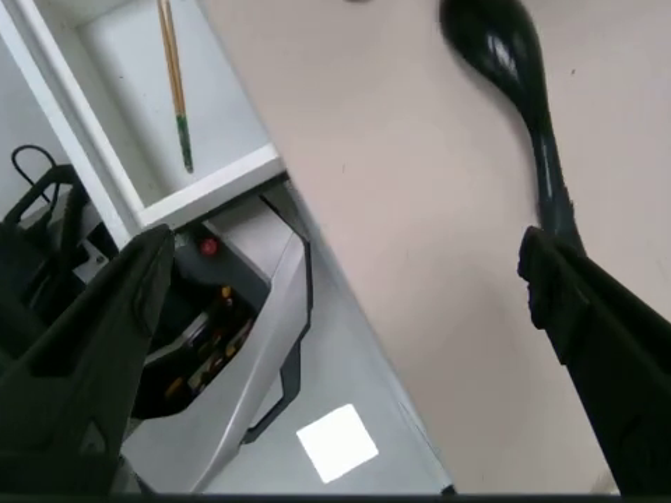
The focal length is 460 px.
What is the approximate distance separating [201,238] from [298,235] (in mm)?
175

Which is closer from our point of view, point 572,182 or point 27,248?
point 572,182

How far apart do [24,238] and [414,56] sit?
0.828 m

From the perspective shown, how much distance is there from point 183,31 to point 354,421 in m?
0.825

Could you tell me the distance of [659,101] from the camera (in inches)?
9.06

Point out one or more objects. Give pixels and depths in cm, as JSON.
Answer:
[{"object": "spoon", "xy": [530, 113], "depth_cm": 20.3}, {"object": "open drawer", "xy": [139, 126], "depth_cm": 65.8}]

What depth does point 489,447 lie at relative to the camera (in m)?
0.237

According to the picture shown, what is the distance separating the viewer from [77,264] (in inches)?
33.28

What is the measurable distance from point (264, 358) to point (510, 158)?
27.00 inches

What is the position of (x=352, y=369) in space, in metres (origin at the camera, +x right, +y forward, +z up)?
(0.034, 0.982, -0.256)

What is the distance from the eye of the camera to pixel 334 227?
0.219 meters

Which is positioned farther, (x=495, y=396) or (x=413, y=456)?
(x=413, y=456)

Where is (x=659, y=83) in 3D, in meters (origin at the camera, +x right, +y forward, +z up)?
(0.160, 0.229, 0.084)

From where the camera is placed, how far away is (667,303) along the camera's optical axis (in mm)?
241

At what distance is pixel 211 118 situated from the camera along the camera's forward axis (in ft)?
2.110

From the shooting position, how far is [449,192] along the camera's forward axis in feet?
0.730

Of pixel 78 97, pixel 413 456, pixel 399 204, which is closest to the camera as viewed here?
pixel 399 204

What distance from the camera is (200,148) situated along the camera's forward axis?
25.97 inches
